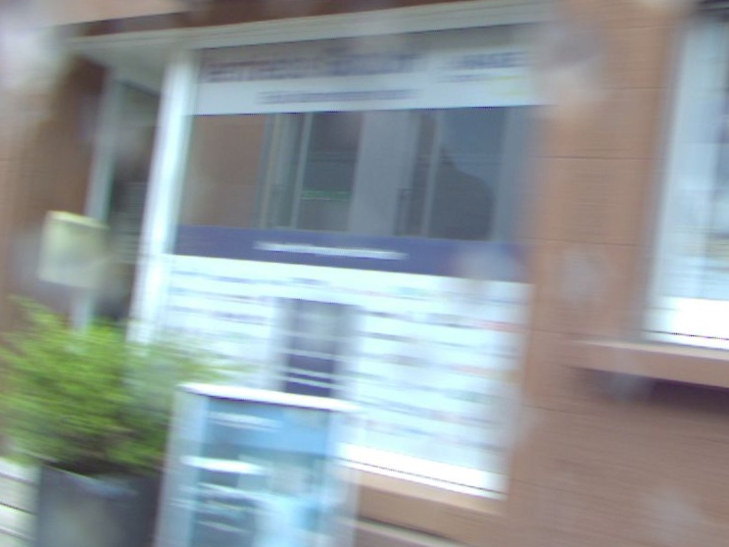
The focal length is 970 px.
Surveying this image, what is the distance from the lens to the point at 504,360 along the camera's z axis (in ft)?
13.3

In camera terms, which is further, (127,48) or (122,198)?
(122,198)

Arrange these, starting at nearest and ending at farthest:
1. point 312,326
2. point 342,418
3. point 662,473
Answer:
point 662,473
point 342,418
point 312,326

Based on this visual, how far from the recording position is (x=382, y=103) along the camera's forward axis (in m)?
4.72

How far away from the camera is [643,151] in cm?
351

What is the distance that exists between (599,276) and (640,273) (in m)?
0.16

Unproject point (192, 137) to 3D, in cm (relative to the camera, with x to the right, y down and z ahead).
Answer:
(-92, -71, 574)

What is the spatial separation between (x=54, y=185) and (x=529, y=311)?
11.8 ft

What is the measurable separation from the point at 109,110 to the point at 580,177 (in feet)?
12.5

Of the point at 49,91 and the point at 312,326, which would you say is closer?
the point at 312,326

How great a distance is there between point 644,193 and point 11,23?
4281 mm

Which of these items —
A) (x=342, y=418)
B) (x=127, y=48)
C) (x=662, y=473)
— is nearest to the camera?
(x=662, y=473)

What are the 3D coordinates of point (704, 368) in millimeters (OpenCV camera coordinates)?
(1162, 305, 3162)

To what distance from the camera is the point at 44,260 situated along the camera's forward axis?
6.22 meters

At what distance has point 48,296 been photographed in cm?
627

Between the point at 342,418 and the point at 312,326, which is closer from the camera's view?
the point at 342,418

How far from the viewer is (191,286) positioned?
5.28m

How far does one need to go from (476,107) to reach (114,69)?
3.02m

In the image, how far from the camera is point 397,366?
14.7 ft

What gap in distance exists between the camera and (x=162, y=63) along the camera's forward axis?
244 inches

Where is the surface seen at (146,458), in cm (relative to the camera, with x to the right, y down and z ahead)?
(-85, 72, 403)

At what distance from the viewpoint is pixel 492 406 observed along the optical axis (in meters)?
4.08

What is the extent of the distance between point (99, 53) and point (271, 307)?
84.6 inches
